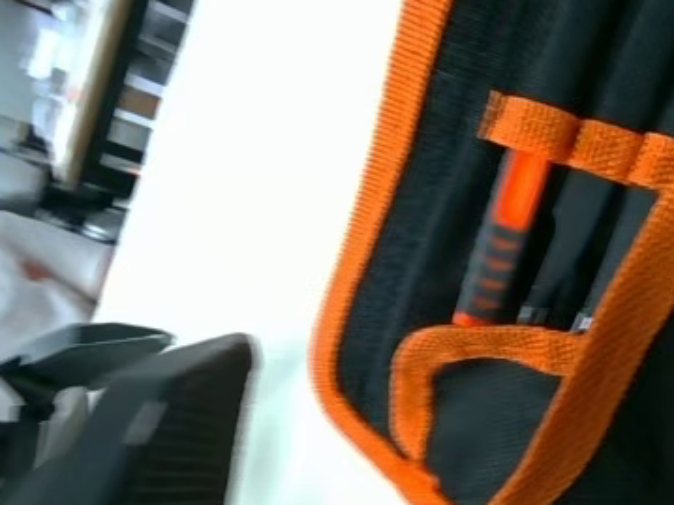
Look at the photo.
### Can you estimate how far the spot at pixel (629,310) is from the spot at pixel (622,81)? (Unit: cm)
approx. 4.1 cm

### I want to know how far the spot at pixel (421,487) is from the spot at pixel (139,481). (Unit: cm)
approx. 9.8 cm

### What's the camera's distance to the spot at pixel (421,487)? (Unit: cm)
approx. 15.4 cm

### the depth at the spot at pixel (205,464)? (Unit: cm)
approx. 8.5 cm

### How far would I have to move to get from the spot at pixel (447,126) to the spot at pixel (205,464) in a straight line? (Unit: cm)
approx. 9.3 cm

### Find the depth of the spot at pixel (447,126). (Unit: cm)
approx. 15.3 cm

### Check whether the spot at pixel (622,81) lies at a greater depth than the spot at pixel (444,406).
no

